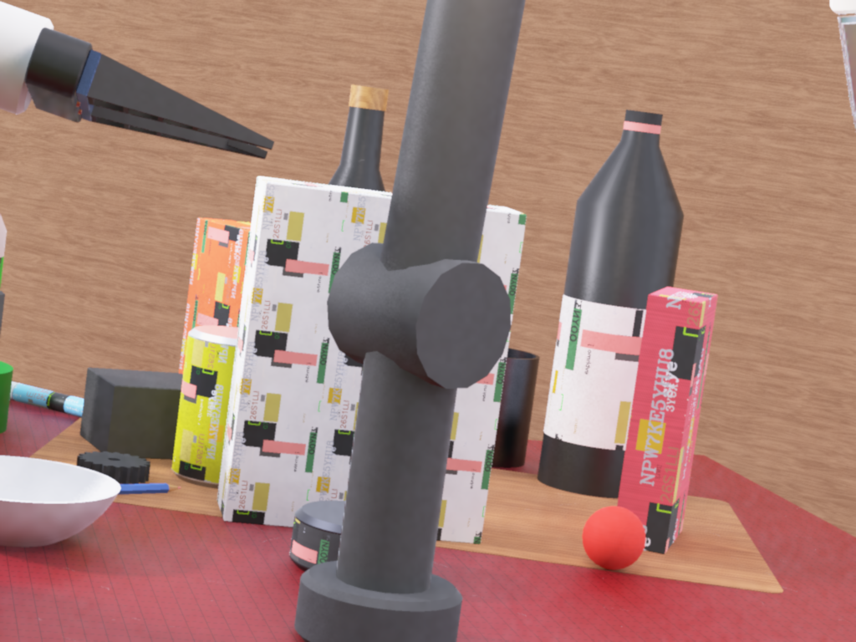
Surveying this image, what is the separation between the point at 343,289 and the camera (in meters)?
1.040

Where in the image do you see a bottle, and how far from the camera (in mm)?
(608, 309), 1546 mm

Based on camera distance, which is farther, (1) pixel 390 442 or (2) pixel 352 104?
(2) pixel 352 104

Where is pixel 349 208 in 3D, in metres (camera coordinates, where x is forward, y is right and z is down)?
(1.285, -0.052, -0.075)

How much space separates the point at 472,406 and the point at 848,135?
343.0cm

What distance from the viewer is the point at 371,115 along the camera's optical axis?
5.026 feet

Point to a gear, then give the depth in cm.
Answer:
(116, 466), 136.7 cm

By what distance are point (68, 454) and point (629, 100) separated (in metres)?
3.549

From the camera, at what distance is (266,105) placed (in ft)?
17.728

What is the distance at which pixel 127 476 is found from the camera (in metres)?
1.370

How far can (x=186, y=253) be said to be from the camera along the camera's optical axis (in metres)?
5.557

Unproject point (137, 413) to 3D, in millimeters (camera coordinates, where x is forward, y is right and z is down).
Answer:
(1462, -219, 70)

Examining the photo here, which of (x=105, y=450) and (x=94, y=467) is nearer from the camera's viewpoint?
(x=94, y=467)

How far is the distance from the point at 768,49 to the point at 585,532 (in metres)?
3.526

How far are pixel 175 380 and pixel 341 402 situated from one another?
25.1cm

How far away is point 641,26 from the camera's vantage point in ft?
15.843

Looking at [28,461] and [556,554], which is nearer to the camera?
[28,461]

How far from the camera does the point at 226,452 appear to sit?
1.328 m

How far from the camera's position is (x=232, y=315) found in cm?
158.8
